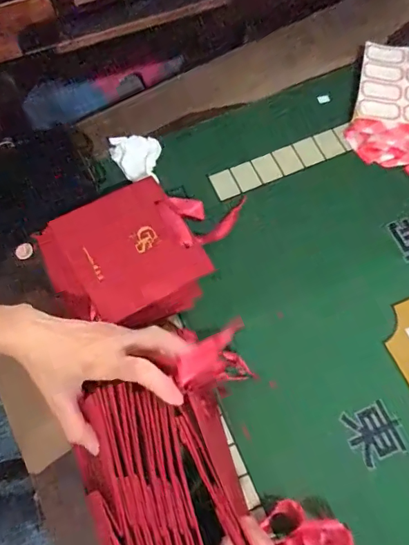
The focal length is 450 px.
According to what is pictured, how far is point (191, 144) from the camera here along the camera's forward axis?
1.955 feet

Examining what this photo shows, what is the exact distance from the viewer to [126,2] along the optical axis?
1.486ft

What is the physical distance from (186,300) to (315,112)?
32.2 cm

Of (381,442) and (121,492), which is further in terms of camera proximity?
(381,442)

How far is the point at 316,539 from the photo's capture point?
1.494ft

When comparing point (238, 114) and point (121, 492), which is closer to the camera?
point (121, 492)

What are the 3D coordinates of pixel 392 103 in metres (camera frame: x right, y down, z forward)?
(0.246, -0.227, 0.621)

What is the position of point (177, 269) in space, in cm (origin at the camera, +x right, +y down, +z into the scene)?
(-3.3, -0.5, 50.0)

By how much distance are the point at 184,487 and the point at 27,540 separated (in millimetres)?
240

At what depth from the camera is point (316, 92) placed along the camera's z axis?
0.631 m

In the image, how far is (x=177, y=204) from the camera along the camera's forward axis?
533 mm

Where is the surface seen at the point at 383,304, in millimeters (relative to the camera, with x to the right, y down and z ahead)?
(213, 36, 583)

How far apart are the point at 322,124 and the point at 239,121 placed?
0.363 ft

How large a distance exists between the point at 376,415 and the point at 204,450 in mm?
239

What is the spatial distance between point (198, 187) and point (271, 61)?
221mm

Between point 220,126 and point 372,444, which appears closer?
point 372,444

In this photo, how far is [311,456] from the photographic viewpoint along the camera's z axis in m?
0.578

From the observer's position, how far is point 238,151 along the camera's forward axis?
0.600 metres

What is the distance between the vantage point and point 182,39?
54.7 cm

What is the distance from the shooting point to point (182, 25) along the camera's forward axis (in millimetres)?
523

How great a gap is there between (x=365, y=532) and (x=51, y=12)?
0.645 m

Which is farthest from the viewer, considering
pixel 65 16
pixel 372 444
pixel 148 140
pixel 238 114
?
pixel 238 114

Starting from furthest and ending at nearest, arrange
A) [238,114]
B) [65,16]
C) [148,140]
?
[238,114] → [148,140] → [65,16]
